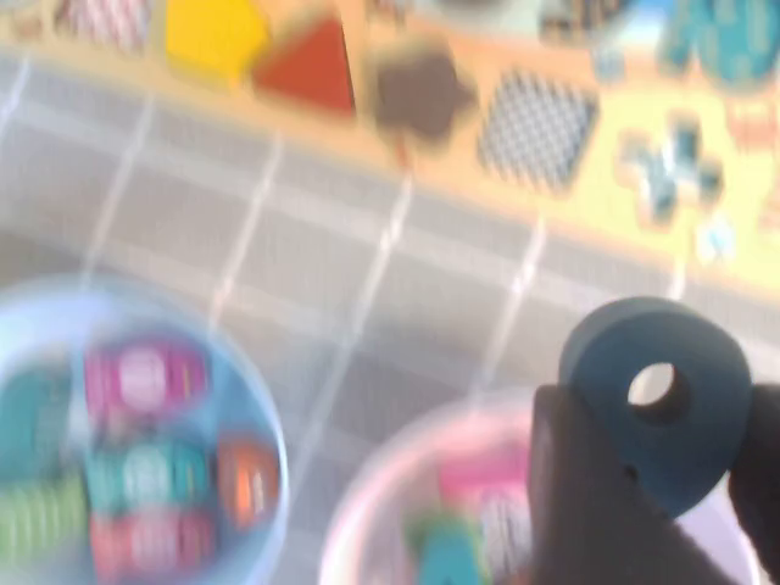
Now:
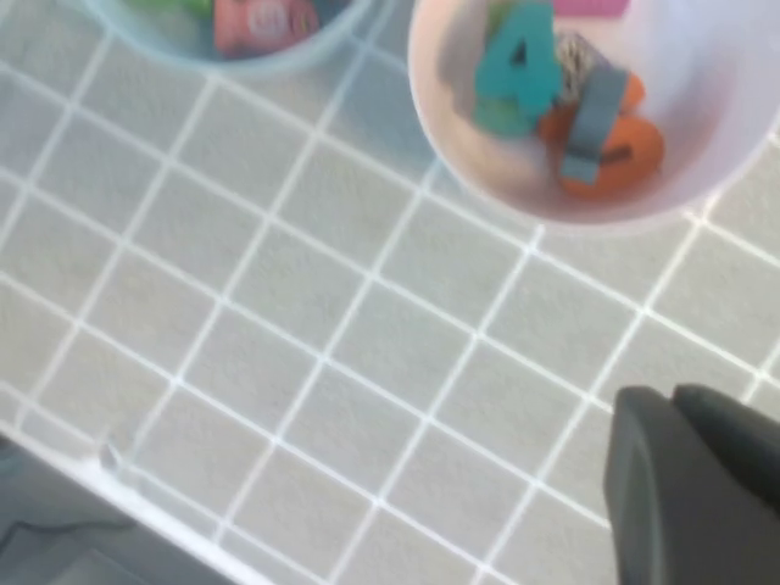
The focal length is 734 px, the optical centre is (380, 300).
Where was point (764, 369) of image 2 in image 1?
out of view
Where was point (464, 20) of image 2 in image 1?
[382, 528]
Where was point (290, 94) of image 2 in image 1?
out of view
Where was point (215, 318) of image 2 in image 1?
out of view
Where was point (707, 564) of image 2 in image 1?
on the gripper
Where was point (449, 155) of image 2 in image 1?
out of view
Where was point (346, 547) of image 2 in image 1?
out of view
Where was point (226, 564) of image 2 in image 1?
out of view
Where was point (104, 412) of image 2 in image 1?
out of view
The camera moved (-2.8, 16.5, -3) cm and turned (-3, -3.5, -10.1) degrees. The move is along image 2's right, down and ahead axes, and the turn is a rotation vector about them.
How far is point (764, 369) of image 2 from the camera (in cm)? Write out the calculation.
Match in image 1: out of view, so can't triangulate
Depth by eye ≈ 27.4 cm
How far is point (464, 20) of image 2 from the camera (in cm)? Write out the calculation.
Match in image 1: (382, 528)
Lens distortion: small
Without the rotation = (382, 528) rotated by (3, 3.5, 10.1) degrees = (390, 488)
Disparity in y = 488 - 20 = 468 px
Pixels from centre = 488 - 300 = 188 px
Depth = (focal length · move down - pixels from centre · move ahead) / disparity = (734 · 16.5 - 188 · (-3)) / 468 = (12111 - (-564)) / 468 = 12675 / 468 = 27.1 cm
